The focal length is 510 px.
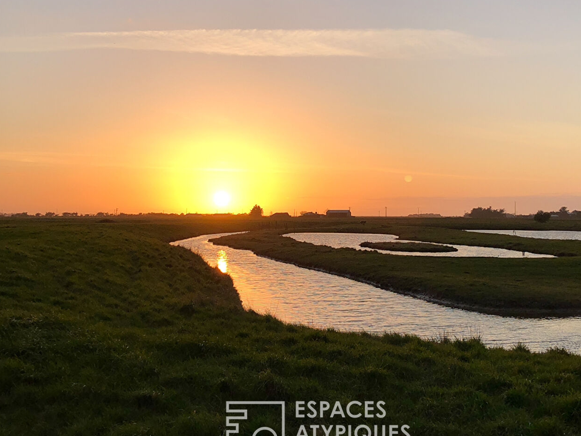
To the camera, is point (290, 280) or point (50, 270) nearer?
point (50, 270)

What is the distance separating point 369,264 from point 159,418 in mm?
46833

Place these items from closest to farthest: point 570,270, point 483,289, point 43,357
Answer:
point 43,357
point 483,289
point 570,270

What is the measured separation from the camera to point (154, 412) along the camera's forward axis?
1335 centimetres

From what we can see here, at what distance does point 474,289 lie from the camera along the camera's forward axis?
4047 centimetres

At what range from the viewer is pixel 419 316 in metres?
33.3

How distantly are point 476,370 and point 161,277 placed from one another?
2636 cm

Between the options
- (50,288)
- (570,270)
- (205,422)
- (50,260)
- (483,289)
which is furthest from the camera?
(570,270)

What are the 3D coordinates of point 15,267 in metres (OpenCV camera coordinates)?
(-13.72, 2.49, 26.48)

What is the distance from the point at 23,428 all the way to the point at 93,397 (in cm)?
174

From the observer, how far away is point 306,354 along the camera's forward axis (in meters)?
17.6

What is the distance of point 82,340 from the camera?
1700cm

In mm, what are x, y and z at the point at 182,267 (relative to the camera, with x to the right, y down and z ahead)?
(-9410, 4303, 45421)

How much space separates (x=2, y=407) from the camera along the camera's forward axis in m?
13.7

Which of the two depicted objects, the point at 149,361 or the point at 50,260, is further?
the point at 50,260

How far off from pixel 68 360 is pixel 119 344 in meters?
1.76

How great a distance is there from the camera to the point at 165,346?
58.2 ft

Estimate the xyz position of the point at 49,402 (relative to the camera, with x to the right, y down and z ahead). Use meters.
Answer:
(-6.29, 4.82, 13.84)

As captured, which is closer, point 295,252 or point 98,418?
point 98,418

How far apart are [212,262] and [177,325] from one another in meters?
45.0

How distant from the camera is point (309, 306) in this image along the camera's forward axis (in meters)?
37.2

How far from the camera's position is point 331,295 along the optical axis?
1665 inches

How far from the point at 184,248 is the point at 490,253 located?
45.8 m
